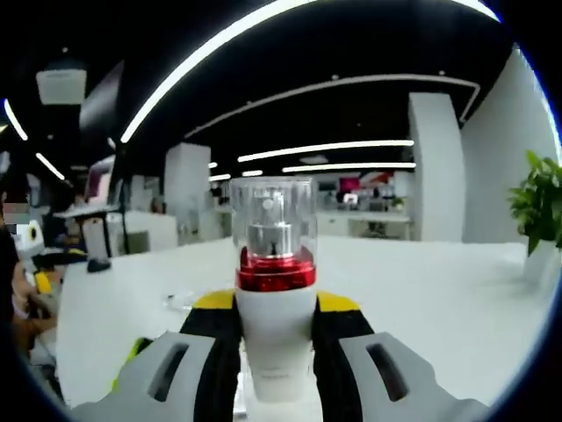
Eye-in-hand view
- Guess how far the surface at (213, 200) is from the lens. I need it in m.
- 4.336 m
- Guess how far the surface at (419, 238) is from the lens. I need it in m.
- 2.013 m
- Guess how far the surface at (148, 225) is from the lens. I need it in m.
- 1.726 m
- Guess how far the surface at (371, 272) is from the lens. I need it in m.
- 0.497 m
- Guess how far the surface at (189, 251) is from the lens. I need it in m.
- 0.708 m
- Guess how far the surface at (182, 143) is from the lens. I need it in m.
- 3.747 m
